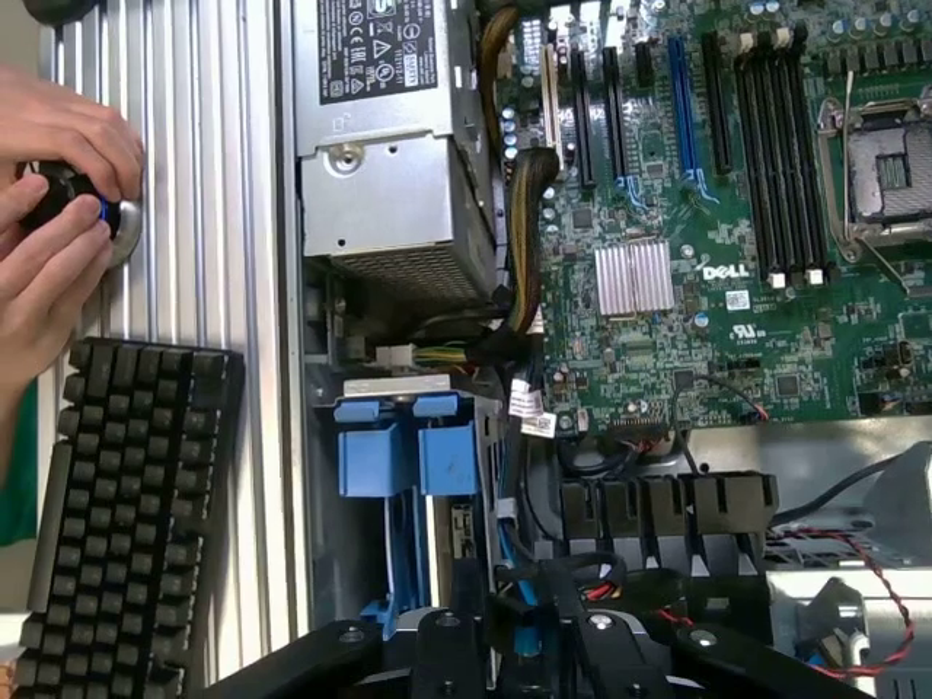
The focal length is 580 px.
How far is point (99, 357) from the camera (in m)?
0.394
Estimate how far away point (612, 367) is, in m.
0.347
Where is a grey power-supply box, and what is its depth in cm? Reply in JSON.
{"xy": [393, 146], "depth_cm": 23.0}
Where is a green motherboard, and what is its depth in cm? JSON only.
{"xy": [704, 254], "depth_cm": 34.5}
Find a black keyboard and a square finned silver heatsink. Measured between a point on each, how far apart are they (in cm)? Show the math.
Black keyboard: at (134, 516), depth ≈ 37.7 cm
Square finned silver heatsink: at (632, 270), depth ≈ 34.3 cm
Offset in the image plane ≈ 35.6 cm
Depth offset = 37.7 − 34.3 = 3.4 cm
Total distance = √(offset in the image plane² + depth offset²) = √(35.6² + 3.4²) = 35.8 cm
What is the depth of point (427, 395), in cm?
22.9
